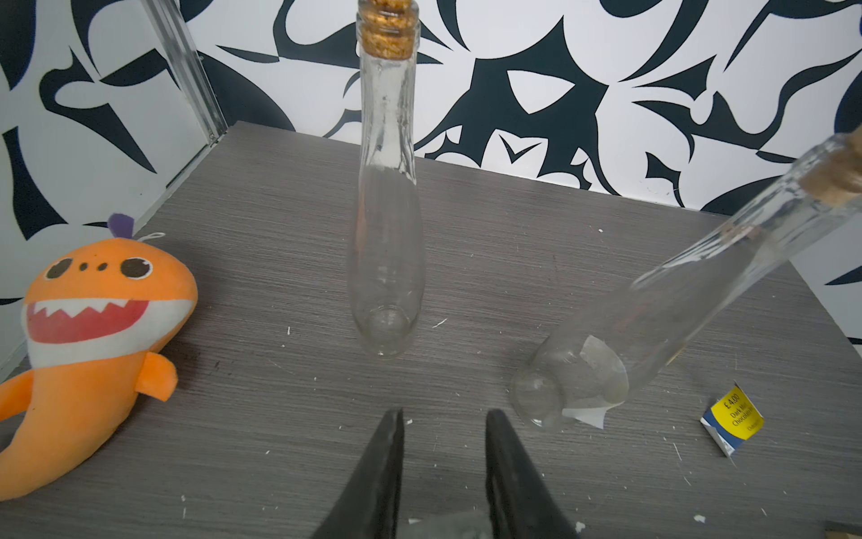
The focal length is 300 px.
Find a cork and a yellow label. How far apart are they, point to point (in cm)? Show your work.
Cork: pixel (387, 28), depth ≈ 12.8 cm
Yellow label: pixel (737, 416), depth ≈ 37.0 cm
Offset in the image plane ≈ 47.5 cm
Depth offset = 37.0 - 12.8 = 24.2 cm
Straight-line distance = √(offset in the image plane² + depth offset²) = √(47.5² + 24.2²) = 53.3 cm
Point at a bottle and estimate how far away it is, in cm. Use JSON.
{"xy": [675, 300], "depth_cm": 17.6}
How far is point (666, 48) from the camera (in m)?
0.47
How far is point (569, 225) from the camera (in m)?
0.56
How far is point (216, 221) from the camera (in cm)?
44.7
